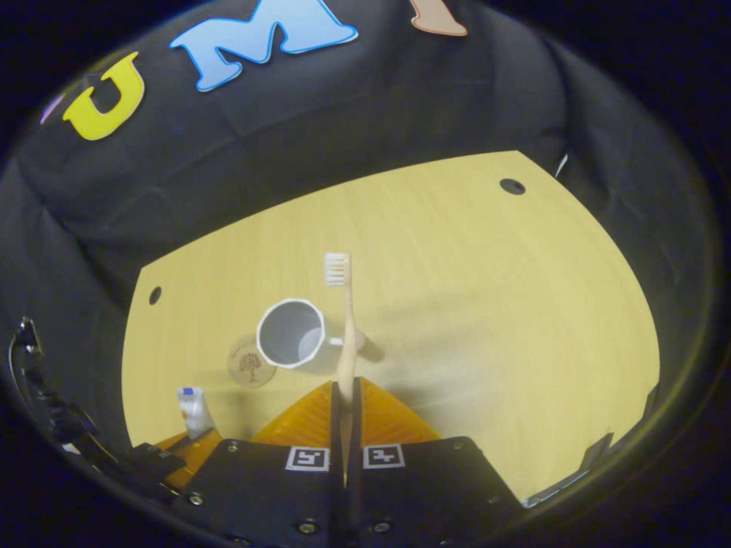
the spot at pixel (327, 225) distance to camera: 46 cm
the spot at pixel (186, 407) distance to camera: 19 cm
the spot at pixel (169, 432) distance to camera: 26 cm
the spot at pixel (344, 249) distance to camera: 42 cm
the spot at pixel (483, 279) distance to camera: 32 cm
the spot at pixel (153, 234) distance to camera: 61 cm
